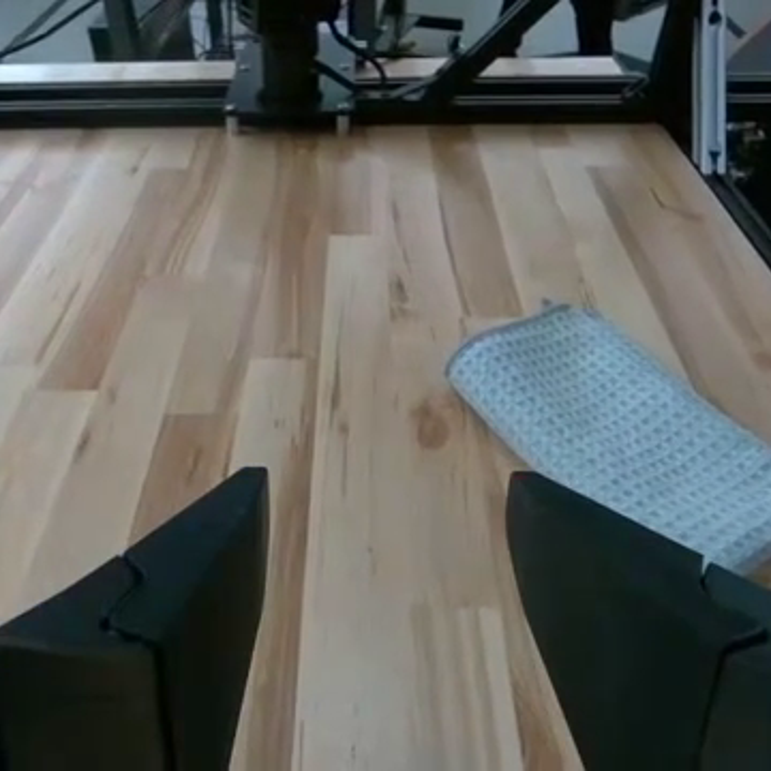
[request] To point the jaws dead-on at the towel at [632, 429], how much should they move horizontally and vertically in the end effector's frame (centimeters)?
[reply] Move 15.3 centimeters right and 8.8 centimeters down.
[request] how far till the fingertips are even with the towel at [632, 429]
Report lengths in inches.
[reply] Estimated 9.7 inches.
